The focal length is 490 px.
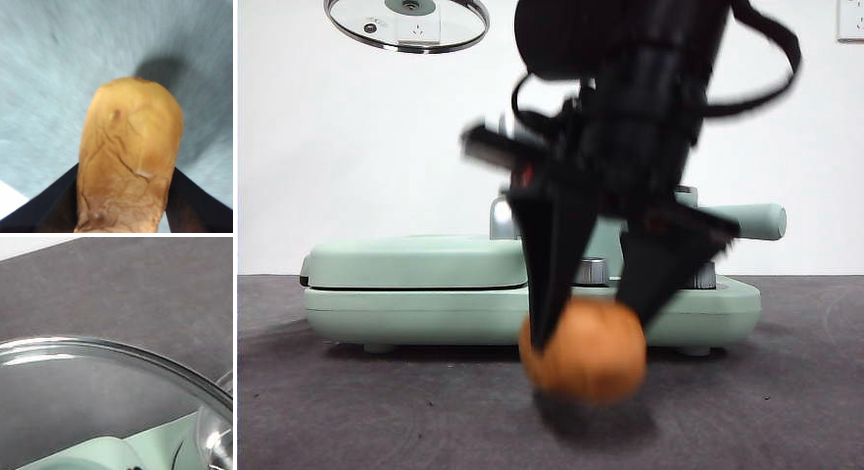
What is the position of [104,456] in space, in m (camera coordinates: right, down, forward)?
(-0.007, 0.064, 0.304)

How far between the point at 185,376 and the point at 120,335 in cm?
41.1

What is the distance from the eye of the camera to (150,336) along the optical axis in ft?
1.942

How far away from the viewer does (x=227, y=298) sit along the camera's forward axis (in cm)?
64.5

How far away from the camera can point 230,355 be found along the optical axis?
591 millimetres

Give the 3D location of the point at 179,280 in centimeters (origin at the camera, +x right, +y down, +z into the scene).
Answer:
(8.0, -9.4, 65.3)

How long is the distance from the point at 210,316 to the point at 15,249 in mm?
264

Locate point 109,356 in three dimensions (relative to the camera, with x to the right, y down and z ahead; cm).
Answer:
(-0.2, 0.1, 18.0)

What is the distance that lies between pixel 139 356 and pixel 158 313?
1.447 ft

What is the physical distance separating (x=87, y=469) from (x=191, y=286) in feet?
1.839

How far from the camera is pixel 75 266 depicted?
2.117ft

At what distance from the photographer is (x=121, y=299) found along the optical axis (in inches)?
24.43

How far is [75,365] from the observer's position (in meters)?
0.180

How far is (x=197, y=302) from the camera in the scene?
63.5 cm

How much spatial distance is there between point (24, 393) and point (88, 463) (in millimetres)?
68

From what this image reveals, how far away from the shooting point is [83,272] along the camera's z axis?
2.104ft

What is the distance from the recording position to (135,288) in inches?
25.01
